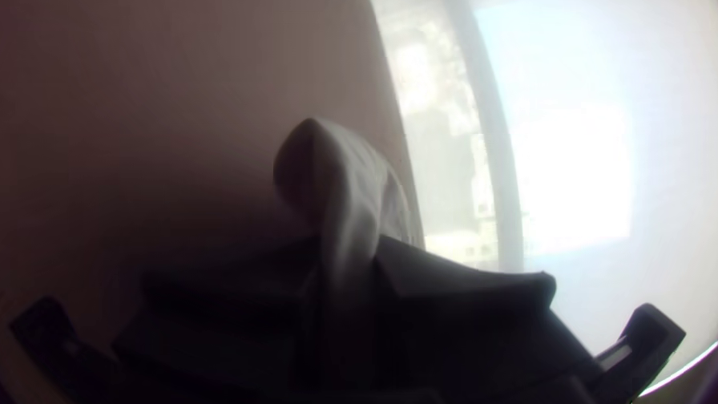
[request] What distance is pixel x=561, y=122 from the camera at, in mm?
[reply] About 403 mm
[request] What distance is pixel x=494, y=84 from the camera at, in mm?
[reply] About 449 mm
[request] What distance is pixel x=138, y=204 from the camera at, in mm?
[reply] About 84 mm
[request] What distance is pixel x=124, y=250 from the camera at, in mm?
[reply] About 76 mm
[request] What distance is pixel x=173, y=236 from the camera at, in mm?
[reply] About 98 mm
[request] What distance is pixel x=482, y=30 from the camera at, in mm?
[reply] About 433 mm
